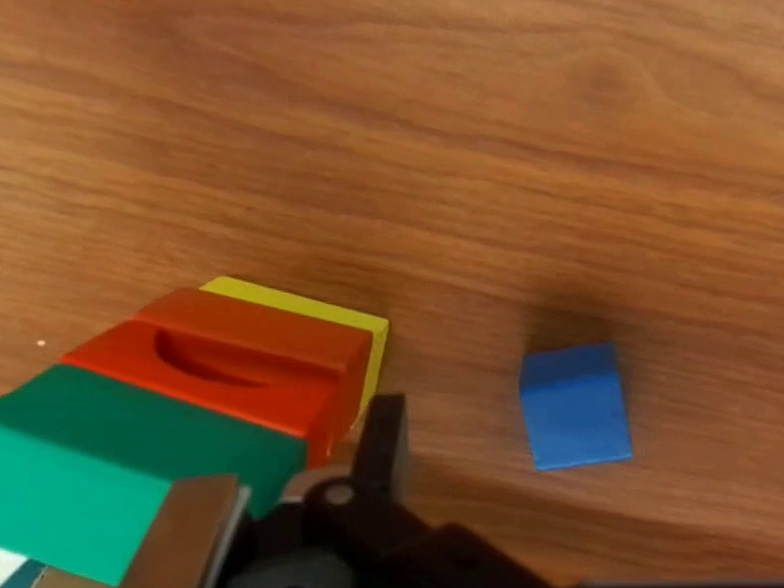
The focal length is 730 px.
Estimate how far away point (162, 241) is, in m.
0.250
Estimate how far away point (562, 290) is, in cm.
23.9
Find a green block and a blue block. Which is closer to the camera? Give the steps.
Green block: at (81, 444), depth ≈ 14.3 cm
Blue block: at (569, 378), depth ≈ 21.7 cm
Comparison: 14.3 < 21.7
Answer: green block
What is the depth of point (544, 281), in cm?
23.9
